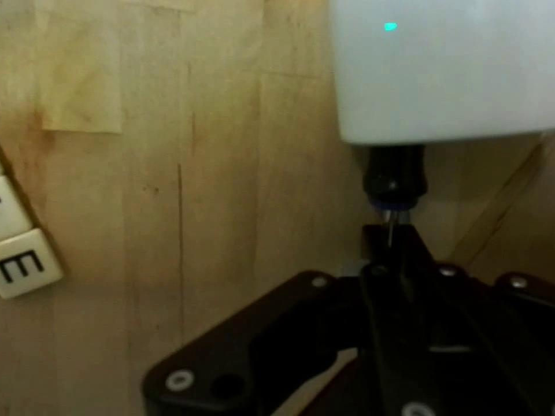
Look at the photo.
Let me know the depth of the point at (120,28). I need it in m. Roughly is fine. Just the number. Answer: 0.14
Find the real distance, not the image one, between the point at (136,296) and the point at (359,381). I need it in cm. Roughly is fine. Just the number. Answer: 10
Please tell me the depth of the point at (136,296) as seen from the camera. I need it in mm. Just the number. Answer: 158
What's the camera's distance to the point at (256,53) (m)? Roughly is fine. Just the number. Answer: 0.15
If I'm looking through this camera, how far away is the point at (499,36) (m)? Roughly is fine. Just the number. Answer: 0.10
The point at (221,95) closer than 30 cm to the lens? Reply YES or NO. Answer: YES
